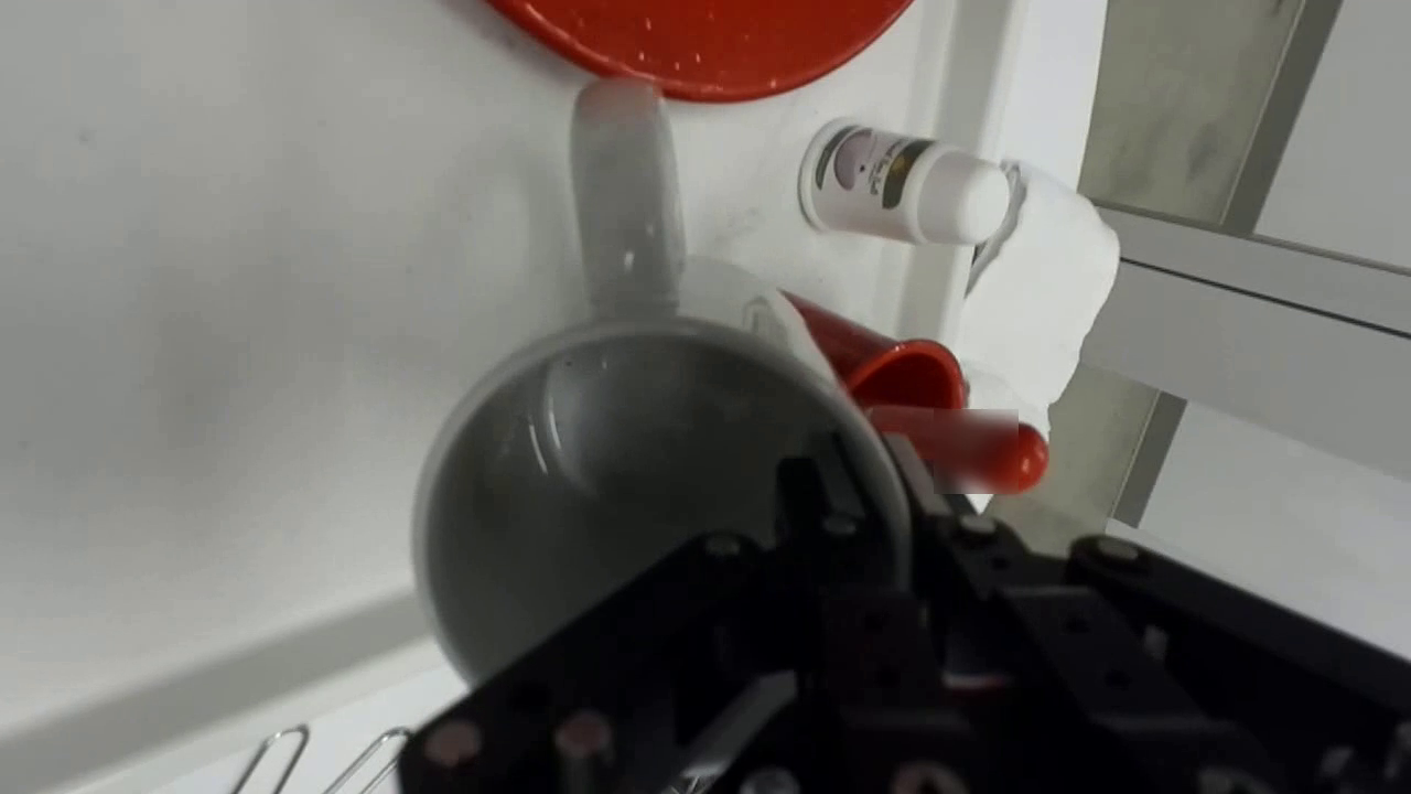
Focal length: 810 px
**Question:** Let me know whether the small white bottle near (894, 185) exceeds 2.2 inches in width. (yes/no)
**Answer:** No.

